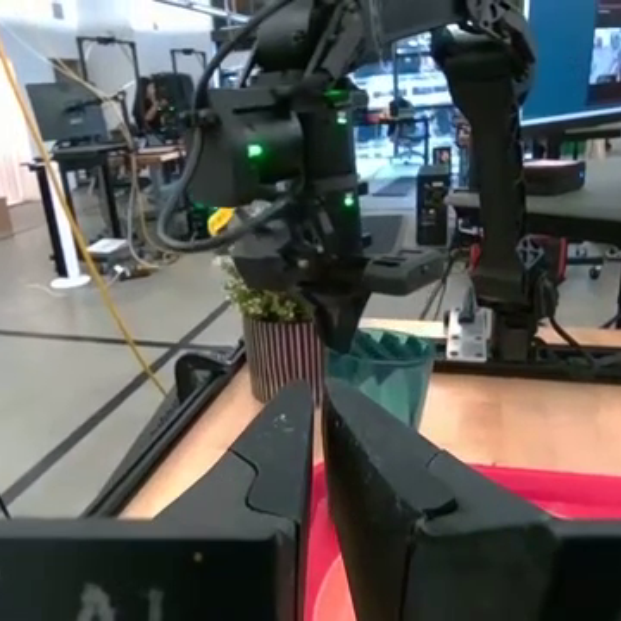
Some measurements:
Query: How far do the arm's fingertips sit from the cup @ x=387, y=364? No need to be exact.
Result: 34cm
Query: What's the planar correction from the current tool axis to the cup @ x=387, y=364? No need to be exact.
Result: right by 8cm and down by 13cm
